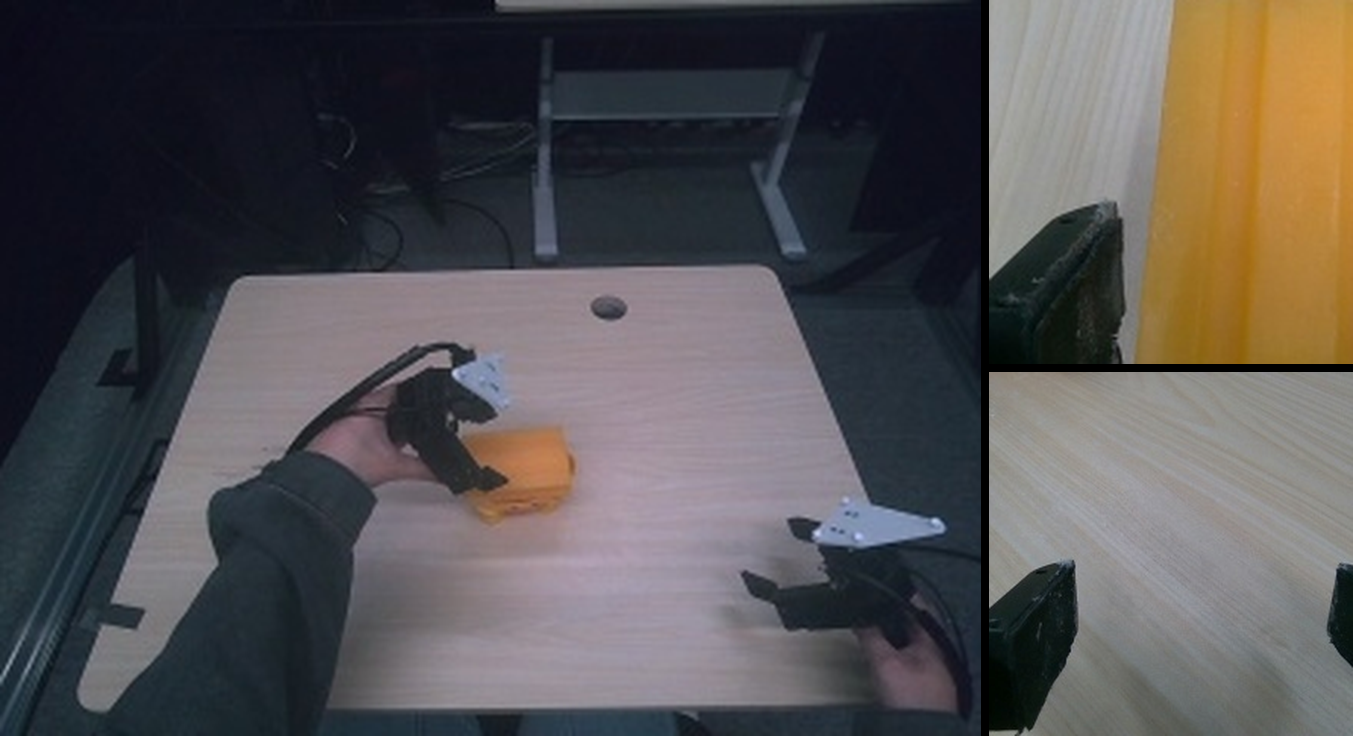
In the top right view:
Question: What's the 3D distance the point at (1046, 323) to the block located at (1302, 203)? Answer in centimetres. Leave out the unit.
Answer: 7

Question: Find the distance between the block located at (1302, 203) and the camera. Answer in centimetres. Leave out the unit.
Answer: 12

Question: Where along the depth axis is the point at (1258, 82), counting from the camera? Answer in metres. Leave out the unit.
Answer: 0.13

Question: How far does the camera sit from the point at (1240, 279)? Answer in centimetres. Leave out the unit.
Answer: 12

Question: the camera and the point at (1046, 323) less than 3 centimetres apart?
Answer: no

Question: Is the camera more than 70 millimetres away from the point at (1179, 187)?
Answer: yes

